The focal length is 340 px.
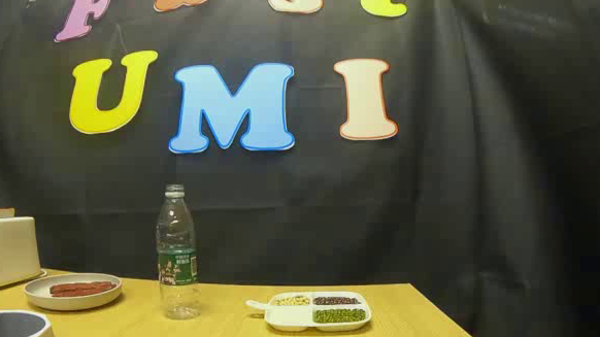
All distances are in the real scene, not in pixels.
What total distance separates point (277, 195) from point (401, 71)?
0.552 meters

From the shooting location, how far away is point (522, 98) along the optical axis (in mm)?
718

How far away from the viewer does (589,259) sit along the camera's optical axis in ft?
1.519

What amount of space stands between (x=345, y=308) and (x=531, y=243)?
497 millimetres

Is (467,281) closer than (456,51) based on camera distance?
Yes

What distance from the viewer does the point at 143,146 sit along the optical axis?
2.913 feet

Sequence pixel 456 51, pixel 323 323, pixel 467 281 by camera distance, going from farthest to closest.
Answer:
pixel 456 51 → pixel 467 281 → pixel 323 323

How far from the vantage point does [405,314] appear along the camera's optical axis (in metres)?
0.438

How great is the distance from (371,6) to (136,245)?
3.605ft

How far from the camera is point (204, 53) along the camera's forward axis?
96.3 centimetres

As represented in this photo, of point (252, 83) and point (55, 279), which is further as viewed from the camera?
point (252, 83)

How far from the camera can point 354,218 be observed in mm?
874

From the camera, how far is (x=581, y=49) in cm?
46.8

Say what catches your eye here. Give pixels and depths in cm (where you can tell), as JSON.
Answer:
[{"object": "white divided tray", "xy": [317, 310], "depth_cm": 42.1}, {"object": "round plate", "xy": [73, 291]}]

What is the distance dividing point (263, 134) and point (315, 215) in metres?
0.289

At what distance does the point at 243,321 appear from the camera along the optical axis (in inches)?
17.40

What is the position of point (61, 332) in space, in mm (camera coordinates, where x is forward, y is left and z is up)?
(327, 341, -233)

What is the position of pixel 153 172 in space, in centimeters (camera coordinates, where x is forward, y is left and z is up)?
(87.4, 40.3, 0.1)
